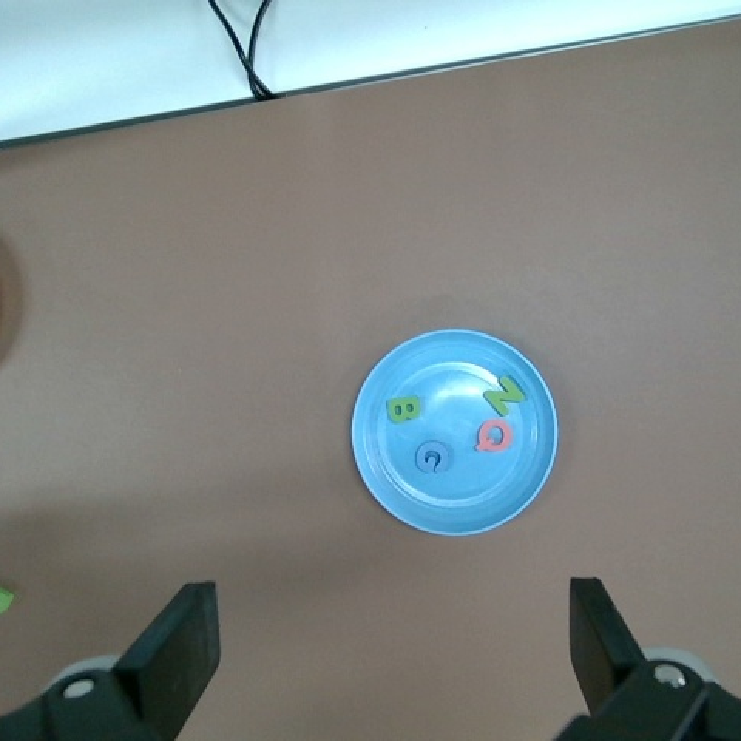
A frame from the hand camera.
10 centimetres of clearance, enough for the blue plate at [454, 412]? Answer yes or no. No.
